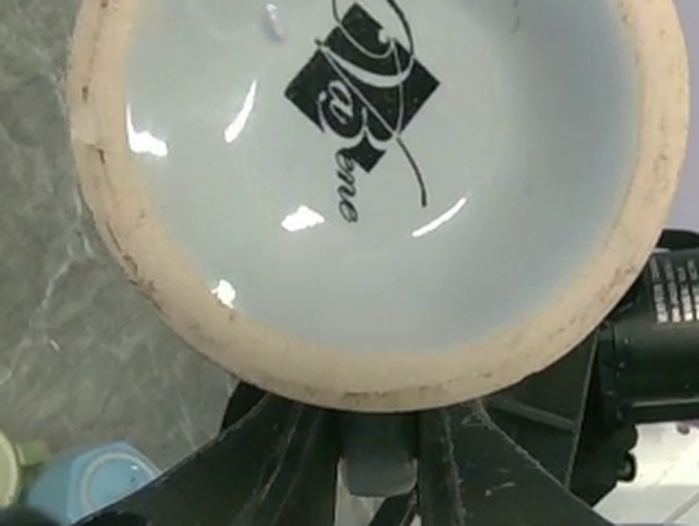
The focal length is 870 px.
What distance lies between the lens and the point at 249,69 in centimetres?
9.6

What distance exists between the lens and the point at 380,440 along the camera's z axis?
121 mm

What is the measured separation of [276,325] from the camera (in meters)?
0.10

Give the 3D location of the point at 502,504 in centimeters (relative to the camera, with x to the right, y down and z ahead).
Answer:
(1.4, 2.3, 8.0)

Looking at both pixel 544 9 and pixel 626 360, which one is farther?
pixel 626 360

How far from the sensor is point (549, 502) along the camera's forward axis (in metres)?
0.08

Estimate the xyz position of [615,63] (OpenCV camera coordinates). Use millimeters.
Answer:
(28, -21, 88)

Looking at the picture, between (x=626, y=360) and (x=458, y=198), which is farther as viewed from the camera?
(x=626, y=360)

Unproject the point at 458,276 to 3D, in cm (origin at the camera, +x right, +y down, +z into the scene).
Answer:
(1.2, 0.1, 9.7)

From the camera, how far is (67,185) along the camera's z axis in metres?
0.72

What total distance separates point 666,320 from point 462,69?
0.754 feet

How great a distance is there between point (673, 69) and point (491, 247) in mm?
27

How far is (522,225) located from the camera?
0.10 metres

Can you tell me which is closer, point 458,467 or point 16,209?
point 458,467

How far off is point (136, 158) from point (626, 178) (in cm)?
5.2

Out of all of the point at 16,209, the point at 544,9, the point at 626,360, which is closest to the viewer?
the point at 544,9

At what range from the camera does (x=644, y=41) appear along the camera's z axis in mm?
87

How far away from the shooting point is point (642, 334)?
0.30 meters

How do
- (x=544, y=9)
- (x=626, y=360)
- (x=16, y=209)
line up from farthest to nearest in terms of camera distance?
(x=16, y=209) > (x=626, y=360) > (x=544, y=9)

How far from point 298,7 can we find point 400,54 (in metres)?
0.01

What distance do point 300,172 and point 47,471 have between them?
1.456 feet

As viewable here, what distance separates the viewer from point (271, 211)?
98mm
